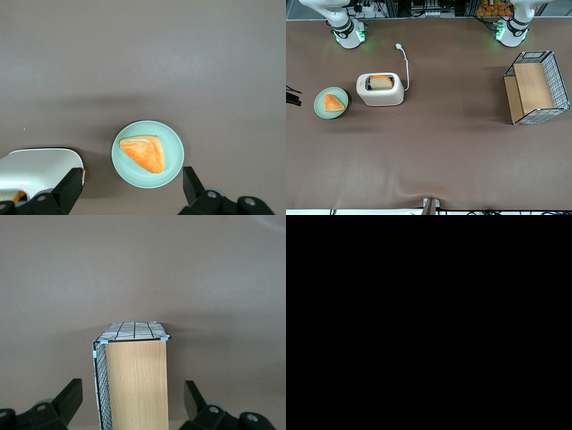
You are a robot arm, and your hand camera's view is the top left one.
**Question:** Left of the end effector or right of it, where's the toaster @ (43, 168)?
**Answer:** Left.

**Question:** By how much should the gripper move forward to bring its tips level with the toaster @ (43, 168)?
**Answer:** 8.8 inches.

